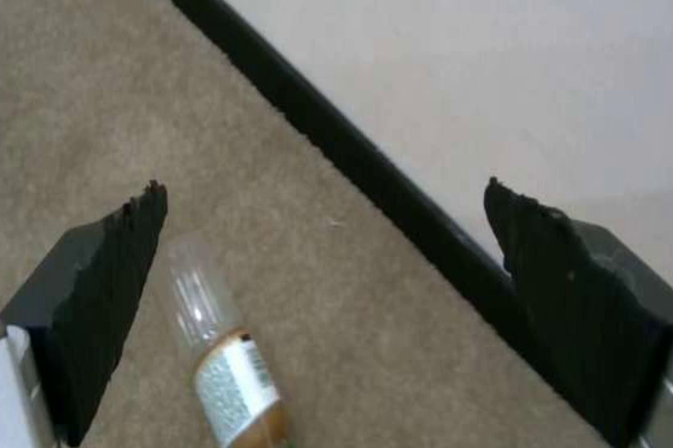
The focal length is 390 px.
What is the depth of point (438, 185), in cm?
38.8
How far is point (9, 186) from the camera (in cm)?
34.2
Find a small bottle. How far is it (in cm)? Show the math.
Position in the image: (235, 388)
Opposite edges: (188, 362), (250, 335)
Apparent size = √((250 − 188)² + (362 − 335)²) = 68 px
Physical size ≈ 5.1 cm
Depth = focal length × physical size / apparent size = 390 × 5.1 / 68 = 29.2 cm
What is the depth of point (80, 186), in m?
0.36
